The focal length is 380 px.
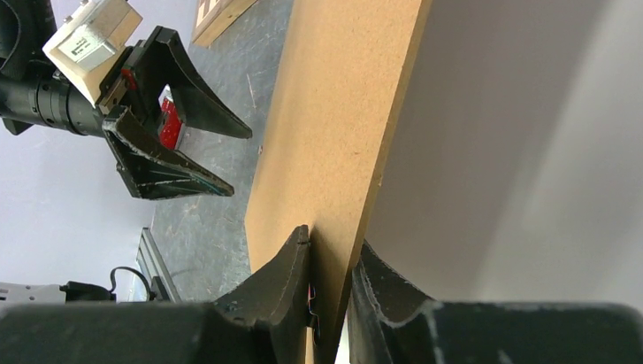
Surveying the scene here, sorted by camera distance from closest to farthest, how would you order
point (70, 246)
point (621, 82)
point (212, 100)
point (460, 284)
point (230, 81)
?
point (621, 82) → point (460, 284) → point (212, 100) → point (230, 81) → point (70, 246)

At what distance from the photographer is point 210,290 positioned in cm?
47.1

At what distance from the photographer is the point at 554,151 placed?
0.533ft

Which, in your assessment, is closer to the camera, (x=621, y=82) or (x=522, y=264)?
(x=621, y=82)

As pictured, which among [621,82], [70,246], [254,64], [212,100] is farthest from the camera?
[70,246]

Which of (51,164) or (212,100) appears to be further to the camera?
(51,164)

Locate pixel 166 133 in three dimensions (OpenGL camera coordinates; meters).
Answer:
(-0.268, 0.084, -0.670)

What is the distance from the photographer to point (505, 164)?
0.18 metres

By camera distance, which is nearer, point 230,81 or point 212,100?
point 212,100

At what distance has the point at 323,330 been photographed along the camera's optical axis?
0.368 feet

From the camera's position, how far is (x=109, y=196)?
0.80 metres

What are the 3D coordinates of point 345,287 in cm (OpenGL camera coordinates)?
(0.7, -2.9, -10.6)

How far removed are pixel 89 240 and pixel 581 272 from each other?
2.916ft

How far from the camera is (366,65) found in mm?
125

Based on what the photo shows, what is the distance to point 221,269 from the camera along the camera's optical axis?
1.480ft

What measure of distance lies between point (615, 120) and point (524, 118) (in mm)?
37

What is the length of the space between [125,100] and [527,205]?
0.30 metres

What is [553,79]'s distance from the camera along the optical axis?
168 mm

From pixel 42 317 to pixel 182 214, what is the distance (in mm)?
621

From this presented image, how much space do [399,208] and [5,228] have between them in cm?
81.2

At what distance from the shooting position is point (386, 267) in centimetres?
9.8

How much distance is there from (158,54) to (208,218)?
245 millimetres

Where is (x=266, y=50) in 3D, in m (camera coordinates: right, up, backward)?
(-0.062, 0.148, -0.437)
